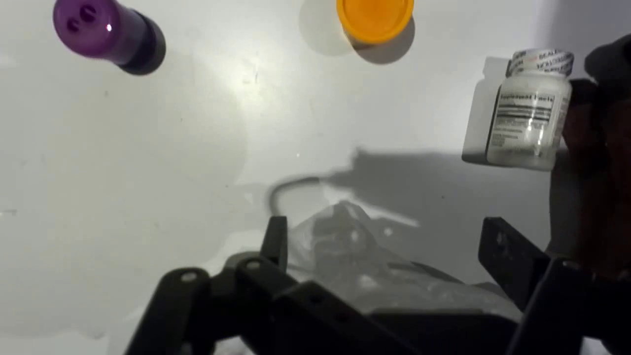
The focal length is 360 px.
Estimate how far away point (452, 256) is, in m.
0.319
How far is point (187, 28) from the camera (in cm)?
29.4
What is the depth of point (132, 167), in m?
0.311
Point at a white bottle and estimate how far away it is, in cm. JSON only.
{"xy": [535, 90], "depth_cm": 25.5}
